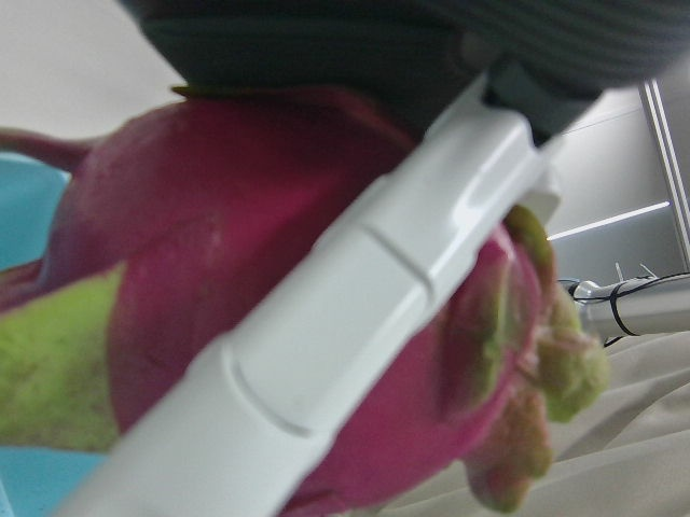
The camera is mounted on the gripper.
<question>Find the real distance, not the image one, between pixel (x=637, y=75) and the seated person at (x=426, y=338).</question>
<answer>I can't find the seated person in this picture.</answer>
<question>What's the depth to the dragon fruit at (x=238, y=292)?</question>
<answer>Around 8.1 centimeters.</answer>
